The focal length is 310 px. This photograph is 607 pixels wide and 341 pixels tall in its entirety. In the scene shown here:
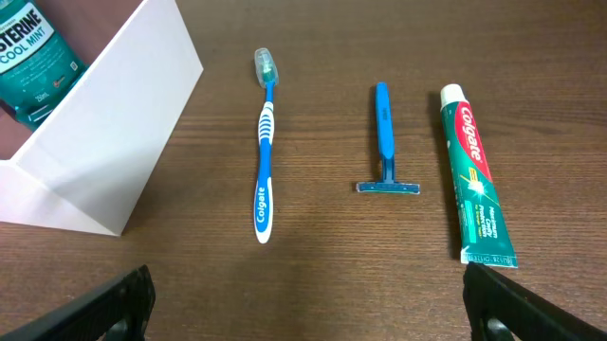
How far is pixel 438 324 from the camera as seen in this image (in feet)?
0.569

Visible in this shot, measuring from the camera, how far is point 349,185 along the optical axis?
0.231 meters

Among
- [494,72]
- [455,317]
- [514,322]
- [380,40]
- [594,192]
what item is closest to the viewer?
[514,322]

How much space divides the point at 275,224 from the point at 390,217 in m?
0.080

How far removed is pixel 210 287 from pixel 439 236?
15.3cm

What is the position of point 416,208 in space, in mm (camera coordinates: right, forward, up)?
(81, 215, -28)

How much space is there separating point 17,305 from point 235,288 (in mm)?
146

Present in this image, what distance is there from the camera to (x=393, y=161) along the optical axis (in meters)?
0.223

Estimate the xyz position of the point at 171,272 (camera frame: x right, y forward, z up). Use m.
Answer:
(-0.087, 0.205, -0.069)

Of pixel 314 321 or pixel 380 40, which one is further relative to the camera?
pixel 380 40

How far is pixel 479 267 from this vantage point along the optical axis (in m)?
0.088

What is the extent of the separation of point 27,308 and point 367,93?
0.992 feet

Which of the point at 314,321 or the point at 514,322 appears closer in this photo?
the point at 514,322

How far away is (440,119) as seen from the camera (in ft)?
0.850

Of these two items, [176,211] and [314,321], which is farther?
[176,211]

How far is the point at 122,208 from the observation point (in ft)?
0.733

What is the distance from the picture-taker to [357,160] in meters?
0.243

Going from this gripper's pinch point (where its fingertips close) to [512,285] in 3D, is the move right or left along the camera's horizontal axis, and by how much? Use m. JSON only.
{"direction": "right", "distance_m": 0.054}

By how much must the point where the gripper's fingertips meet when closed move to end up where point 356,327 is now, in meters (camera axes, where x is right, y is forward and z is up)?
(0.032, 0.082, -0.056)

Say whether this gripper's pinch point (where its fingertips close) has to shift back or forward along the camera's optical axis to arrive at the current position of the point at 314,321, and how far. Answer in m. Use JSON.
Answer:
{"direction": "forward", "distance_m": 0.085}

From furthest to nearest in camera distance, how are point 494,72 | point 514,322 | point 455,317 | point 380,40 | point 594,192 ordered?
point 380,40, point 494,72, point 594,192, point 455,317, point 514,322

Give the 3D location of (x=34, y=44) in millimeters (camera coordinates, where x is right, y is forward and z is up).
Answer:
(-210, 240, 99)

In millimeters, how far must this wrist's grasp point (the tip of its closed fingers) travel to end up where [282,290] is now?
106

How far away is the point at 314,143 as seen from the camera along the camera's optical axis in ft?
0.842

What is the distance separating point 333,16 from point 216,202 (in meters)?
0.266

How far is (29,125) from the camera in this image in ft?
0.897

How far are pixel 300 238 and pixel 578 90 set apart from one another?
27.2cm
